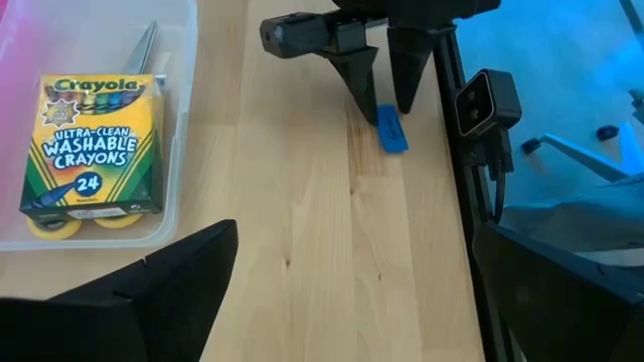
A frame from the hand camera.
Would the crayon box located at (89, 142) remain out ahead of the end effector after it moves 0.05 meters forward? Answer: yep
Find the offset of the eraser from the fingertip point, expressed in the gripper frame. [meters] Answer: 0.049 right, 0.003 up and 0.194 forward
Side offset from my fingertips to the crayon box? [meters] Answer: 0.163 left
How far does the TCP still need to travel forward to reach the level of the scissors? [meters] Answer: 0.206
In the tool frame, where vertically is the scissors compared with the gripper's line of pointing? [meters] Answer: 0.069 up
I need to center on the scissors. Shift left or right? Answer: left
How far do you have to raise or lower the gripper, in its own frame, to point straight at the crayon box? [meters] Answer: 0.010 up
